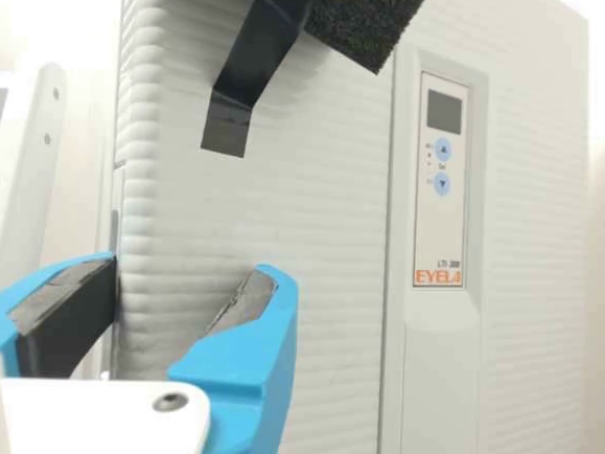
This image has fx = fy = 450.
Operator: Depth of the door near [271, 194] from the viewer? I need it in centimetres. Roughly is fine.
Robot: I'd estimate 14 cm.
